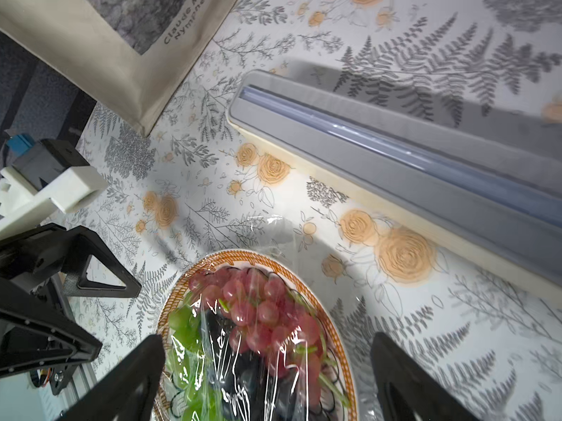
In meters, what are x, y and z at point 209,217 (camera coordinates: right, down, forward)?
(-0.088, 0.008, 0.283)

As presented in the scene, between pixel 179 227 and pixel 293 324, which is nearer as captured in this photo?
pixel 293 324

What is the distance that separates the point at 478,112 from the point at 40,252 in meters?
0.355

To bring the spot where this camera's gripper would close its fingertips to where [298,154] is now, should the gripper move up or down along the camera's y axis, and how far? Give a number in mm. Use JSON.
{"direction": "up", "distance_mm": 91}

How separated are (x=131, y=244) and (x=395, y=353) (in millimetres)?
365

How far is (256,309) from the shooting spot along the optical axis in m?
0.186

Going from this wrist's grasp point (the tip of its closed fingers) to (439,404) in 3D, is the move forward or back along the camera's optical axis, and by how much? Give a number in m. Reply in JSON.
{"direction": "back", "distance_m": 0.032}

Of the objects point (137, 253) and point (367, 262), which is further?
point (137, 253)

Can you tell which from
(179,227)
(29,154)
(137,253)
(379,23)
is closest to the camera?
(29,154)

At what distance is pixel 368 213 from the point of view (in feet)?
0.690

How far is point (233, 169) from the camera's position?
280mm

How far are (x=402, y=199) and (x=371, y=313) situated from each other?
9.8cm

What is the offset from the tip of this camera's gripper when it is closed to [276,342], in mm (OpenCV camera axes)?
(4, 39, 77)

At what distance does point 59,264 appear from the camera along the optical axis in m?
0.213

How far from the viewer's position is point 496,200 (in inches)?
5.06

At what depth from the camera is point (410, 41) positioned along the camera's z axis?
0.732 feet

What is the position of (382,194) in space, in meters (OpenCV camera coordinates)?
(0.062, -0.009, 0.151)

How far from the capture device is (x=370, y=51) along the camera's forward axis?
237 millimetres

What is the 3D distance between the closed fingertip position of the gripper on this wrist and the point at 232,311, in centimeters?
10.5

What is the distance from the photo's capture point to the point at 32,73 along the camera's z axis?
432 millimetres

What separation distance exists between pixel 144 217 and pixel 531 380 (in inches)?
15.98

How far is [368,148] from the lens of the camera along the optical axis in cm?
15.8

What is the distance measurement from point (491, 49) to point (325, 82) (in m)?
0.128

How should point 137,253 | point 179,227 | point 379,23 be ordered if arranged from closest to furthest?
1. point 379,23
2. point 179,227
3. point 137,253

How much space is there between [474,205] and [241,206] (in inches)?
7.80

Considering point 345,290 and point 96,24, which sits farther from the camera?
point 96,24

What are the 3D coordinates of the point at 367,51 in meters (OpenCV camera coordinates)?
(0.083, -0.144, 0.238)
